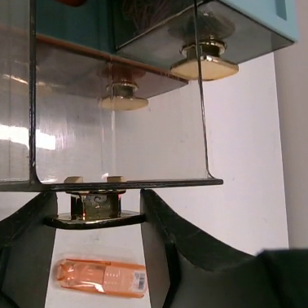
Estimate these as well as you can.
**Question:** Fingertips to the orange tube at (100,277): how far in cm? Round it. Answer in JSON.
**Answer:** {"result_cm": 11}

